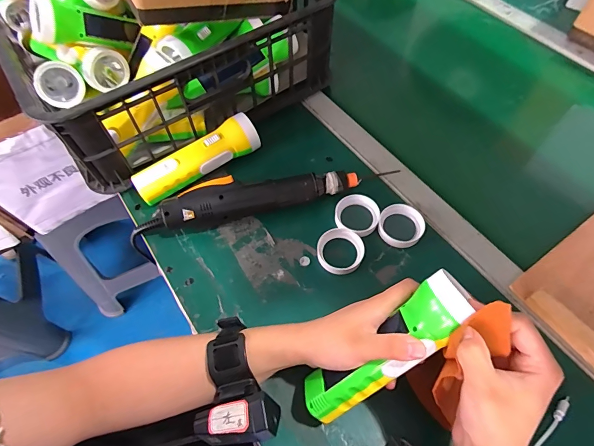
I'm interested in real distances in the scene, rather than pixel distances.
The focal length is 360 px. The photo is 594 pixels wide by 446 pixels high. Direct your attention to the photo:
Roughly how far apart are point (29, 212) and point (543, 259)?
838 millimetres

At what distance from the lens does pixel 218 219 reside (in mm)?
446

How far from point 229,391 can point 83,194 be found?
0.588 m

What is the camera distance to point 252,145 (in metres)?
0.499

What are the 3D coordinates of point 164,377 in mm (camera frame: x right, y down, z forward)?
(-119, 138, 324)

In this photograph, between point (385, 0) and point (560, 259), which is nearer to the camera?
point (560, 259)

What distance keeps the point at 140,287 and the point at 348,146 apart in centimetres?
99.2

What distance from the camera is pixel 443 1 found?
0.798m

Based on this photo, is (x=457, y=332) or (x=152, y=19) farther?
(x=152, y=19)

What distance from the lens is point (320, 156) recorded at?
0.515 m

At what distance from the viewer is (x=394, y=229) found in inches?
17.51

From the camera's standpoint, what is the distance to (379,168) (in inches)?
19.90

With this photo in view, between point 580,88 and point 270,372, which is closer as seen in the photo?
point 270,372

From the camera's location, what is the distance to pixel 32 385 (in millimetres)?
297

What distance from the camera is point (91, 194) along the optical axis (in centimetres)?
73.9

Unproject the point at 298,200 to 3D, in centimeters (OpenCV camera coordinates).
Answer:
(0.2, -2.8, 45.3)

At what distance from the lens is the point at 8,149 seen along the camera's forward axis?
0.577 m

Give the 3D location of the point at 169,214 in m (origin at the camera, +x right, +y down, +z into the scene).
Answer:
(-0.150, -0.009, 0.424)

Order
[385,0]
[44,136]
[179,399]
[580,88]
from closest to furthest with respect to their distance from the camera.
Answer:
[179,399], [44,136], [580,88], [385,0]

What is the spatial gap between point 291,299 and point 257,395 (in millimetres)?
119

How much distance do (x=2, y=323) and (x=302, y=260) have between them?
0.931 m

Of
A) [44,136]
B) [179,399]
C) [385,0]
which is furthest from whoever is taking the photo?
[385,0]

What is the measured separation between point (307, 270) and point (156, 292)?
97.0cm
